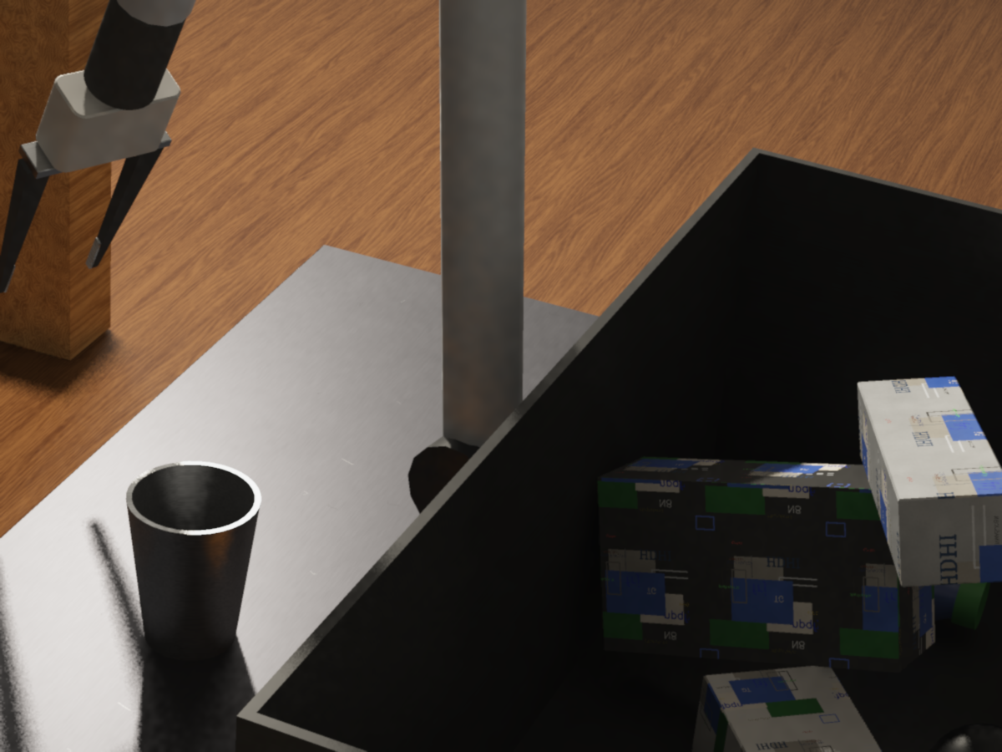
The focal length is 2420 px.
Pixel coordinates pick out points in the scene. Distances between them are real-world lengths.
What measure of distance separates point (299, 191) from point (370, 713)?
236.9 centimetres

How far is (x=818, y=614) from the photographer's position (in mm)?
1188

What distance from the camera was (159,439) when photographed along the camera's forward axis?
146.4 cm

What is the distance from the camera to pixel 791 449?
1.44 m

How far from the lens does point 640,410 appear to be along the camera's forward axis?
127.9 cm

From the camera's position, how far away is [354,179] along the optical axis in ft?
11.10

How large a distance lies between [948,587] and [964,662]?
0.04 meters

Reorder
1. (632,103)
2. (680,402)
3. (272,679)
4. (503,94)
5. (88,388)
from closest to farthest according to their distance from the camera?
(272,679) → (503,94) → (680,402) → (88,388) → (632,103)

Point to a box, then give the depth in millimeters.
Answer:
(932, 480), 1039 millimeters

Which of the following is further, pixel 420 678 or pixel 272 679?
pixel 420 678

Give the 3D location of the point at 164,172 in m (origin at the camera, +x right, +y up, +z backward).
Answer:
(-0.466, 0.282, -3.349)

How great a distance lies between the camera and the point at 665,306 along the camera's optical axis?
1.27 m

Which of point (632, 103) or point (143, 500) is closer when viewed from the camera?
point (143, 500)

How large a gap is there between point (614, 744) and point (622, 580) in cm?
8.5

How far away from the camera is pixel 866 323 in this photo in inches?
54.57

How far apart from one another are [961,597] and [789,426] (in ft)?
0.55

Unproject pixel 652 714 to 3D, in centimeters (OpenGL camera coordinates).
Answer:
(7.9, -17.7, -126.3)

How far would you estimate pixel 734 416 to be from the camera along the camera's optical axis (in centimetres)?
144.9
